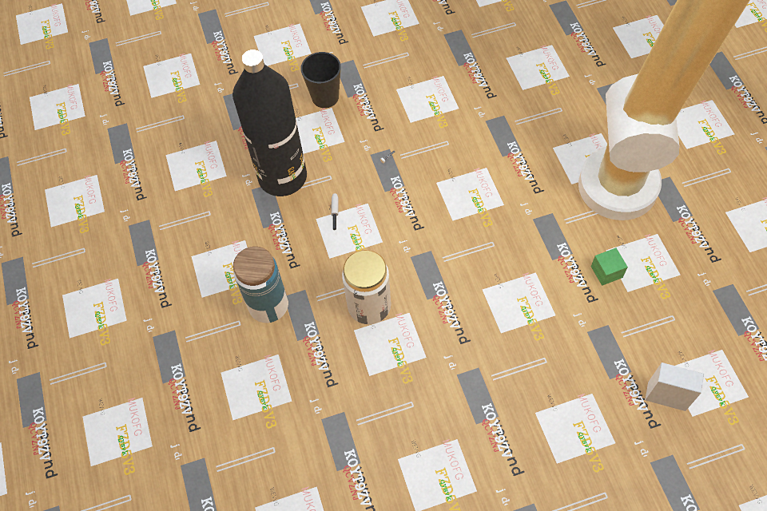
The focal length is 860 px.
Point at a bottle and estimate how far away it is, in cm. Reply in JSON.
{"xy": [269, 126], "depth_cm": 133.4}
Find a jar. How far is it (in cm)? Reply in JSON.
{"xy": [367, 287], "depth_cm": 127.3}
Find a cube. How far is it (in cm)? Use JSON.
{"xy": [609, 266], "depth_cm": 137.9}
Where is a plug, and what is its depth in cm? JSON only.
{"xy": [334, 210], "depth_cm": 147.9}
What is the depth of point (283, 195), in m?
1.507
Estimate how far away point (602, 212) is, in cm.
145.4
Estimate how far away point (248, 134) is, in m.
1.365
